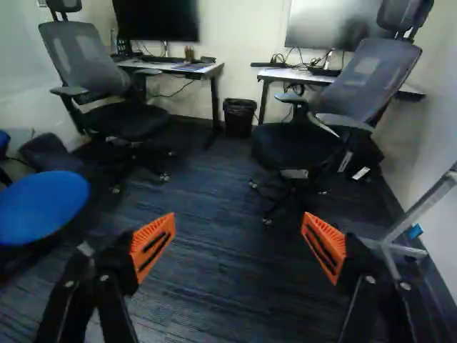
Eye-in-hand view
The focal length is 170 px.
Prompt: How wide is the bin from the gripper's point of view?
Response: 32 cm

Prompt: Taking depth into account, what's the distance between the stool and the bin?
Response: 174 cm

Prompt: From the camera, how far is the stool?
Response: 56 cm

